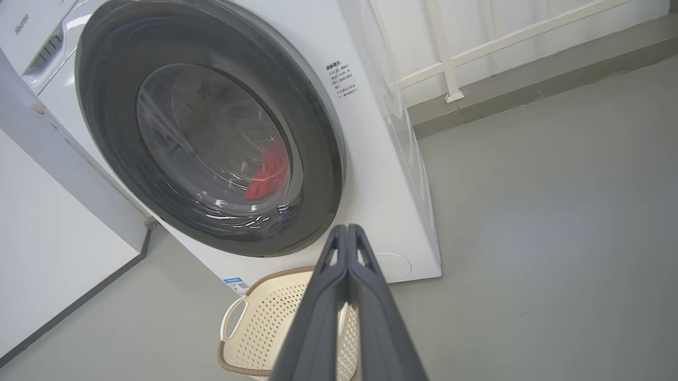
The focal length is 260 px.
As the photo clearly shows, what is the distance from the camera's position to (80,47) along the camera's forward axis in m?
0.346

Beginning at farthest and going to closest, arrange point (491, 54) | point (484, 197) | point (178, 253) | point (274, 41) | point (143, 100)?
point (178, 253), point (491, 54), point (484, 197), point (143, 100), point (274, 41)

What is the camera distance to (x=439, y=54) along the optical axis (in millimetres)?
949

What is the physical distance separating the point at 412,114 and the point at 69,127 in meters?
1.035

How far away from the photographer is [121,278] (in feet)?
4.661

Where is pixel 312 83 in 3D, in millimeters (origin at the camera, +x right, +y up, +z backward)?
(-32, 131, -322)

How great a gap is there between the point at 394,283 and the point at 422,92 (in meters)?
0.808

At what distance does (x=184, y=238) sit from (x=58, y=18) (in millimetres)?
470

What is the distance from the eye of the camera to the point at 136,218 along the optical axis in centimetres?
164.0

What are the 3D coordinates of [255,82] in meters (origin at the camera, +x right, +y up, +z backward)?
(-0.107, 0.136, -0.333)

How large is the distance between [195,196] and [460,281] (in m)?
0.584

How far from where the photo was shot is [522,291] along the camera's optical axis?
1.498 ft

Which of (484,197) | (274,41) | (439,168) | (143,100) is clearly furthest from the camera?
(439,168)

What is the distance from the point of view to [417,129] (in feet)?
3.344

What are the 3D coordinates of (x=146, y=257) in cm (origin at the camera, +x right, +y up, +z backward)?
(-112.1, -41.5, -147.7)

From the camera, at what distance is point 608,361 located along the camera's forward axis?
325mm

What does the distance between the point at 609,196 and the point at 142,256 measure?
79.83 inches

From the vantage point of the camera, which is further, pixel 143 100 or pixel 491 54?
pixel 491 54

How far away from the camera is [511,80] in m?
0.967

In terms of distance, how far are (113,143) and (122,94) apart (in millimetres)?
104

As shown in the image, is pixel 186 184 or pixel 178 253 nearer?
pixel 186 184

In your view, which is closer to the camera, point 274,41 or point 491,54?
point 274,41

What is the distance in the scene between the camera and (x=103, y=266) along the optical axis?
1.374m
